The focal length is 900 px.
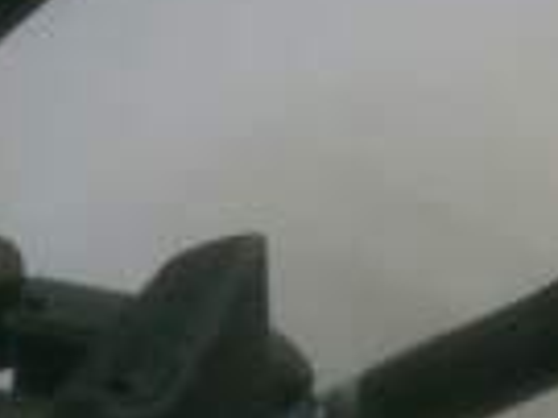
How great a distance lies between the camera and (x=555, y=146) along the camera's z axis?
19.4 cm

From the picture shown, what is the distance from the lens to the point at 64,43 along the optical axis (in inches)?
16.65

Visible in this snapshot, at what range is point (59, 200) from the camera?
317 mm

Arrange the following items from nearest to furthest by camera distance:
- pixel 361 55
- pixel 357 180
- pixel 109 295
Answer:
pixel 109 295, pixel 357 180, pixel 361 55

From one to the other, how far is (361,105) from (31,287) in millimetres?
140

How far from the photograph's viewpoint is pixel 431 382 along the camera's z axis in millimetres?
101

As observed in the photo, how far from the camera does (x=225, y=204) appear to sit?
25.7 centimetres

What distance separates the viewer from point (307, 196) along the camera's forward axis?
0.237 m

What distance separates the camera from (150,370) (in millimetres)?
70

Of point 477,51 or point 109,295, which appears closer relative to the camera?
point 109,295

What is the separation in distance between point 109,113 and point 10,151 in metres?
0.051

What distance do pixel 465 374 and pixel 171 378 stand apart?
0.042m

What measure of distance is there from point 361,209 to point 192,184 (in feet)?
0.236

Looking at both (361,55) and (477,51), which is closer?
(477,51)

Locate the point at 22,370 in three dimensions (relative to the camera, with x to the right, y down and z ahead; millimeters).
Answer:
(-33, 21, 125)

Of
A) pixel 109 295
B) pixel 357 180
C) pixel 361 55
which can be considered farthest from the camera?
pixel 361 55

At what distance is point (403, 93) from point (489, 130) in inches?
1.52

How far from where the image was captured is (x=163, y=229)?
10.49 inches

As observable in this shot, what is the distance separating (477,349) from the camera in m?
0.098

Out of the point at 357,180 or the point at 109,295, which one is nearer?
the point at 109,295

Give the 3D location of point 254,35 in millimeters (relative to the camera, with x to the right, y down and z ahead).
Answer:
(-7, -60, 319)

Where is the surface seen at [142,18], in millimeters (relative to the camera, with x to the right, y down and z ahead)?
(-54, -79, 391)

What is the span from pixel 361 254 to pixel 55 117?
7.71 inches
